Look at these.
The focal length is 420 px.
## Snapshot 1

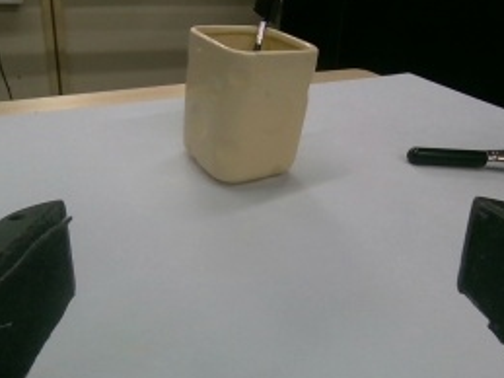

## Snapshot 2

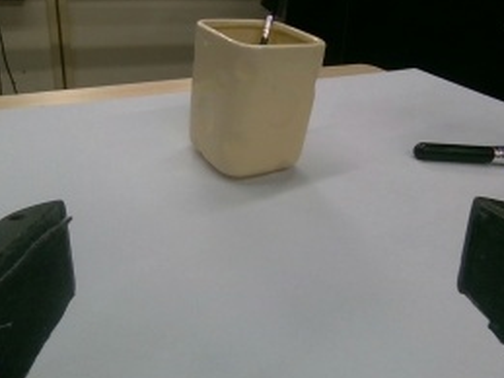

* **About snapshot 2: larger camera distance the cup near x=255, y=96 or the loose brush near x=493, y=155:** the loose brush
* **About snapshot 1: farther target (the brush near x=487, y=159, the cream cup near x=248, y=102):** the brush
